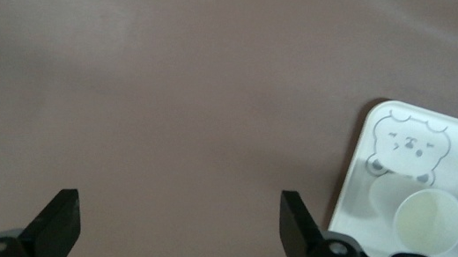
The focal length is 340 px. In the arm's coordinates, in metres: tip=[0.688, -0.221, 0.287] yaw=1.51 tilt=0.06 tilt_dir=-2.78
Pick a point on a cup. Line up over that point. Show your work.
Cup: pixel (430, 220)
Where the gripper would land: (199, 119)
Offset right in the image ≈ 0.253 m
Offset up in the image ≈ -0.103 m
Image right, in the arm's axes = (cos(yaw), sin(yaw)) = (cos(1.51), sin(1.51)) = (0.061, 0.998)
Image up, in the arm's axes = (-sin(yaw), cos(yaw)) = (-0.998, 0.061)
Move = offset right × image right + offset up × image up = 0.253 × (0.061, 0.998) + (-0.103) × (-0.998, 0.061) = (0.118, 0.246) m
Goal = tip + move = (0.688, -0.221) + (0.118, 0.246) = (0.806, 0.025) m
Distance to move = √(0.118² + 0.246²) = 0.273 m
Lined up already (within 0.02 m)? 0.273 ≥ 0.02, so no
